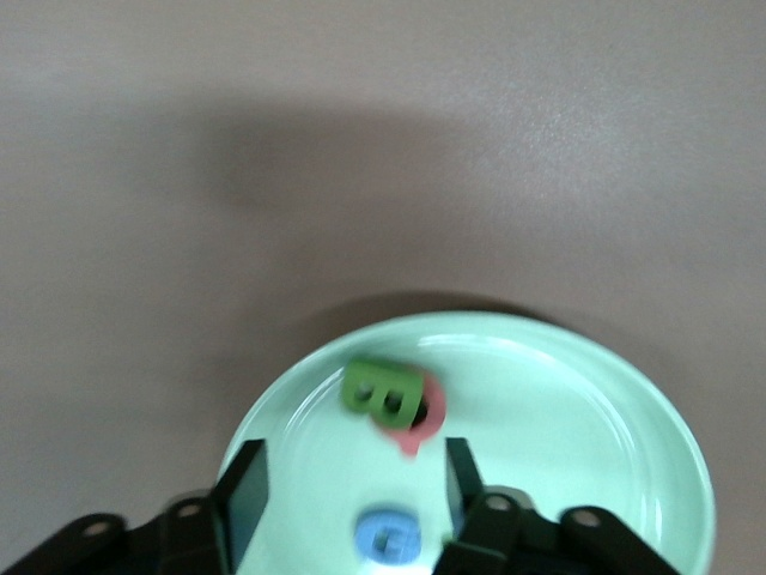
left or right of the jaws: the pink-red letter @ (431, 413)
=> Right.
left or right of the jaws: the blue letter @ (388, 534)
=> Right.
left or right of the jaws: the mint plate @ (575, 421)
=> Right.
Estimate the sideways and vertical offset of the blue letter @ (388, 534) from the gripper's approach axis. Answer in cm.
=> 1 cm right, then 6 cm down.
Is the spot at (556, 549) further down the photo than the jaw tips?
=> Yes.
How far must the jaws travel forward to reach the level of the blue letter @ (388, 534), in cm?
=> 4 cm.
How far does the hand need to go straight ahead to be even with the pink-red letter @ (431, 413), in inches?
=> 1 in.
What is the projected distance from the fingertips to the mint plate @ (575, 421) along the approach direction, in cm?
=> 3 cm.
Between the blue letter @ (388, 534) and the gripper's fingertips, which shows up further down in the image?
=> The blue letter @ (388, 534).
